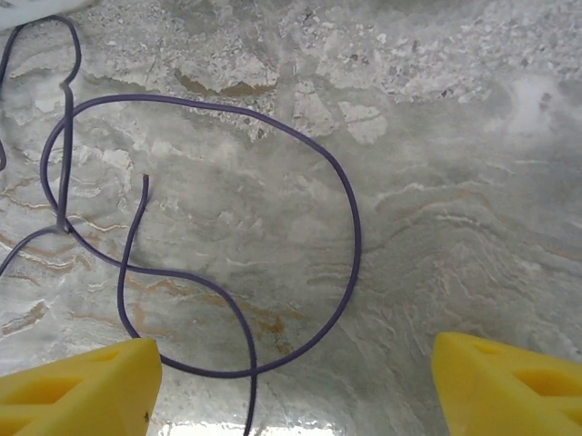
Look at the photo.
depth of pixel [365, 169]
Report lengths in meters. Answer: 0.110 meters.
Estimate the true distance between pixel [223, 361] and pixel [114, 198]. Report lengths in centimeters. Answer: 7.2 centimeters.
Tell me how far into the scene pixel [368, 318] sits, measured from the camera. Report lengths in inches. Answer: 4.2 inches.
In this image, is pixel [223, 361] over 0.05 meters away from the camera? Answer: Yes.
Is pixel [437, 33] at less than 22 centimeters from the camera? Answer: Yes.
